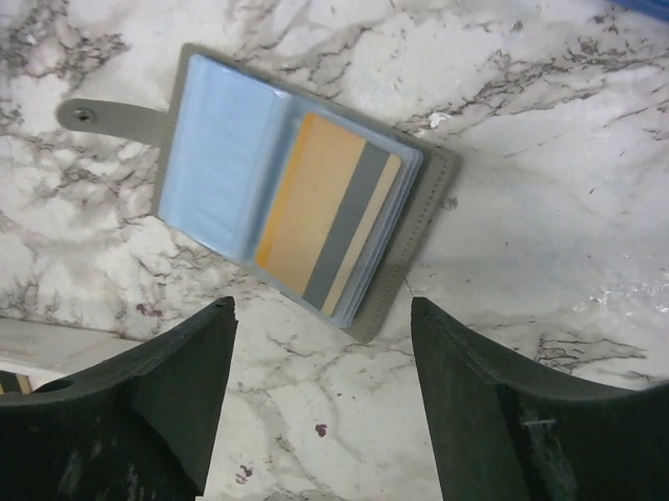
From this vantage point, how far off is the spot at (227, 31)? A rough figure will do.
21 centimetres

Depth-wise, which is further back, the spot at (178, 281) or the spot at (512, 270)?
the spot at (178, 281)

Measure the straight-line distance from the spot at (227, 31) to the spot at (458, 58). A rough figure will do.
12 centimetres

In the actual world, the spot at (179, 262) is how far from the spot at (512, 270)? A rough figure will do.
20 centimetres

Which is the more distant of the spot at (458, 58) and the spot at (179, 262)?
the spot at (179, 262)

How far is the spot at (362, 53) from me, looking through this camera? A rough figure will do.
19 centimetres

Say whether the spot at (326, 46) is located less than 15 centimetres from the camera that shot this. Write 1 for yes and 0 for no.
0

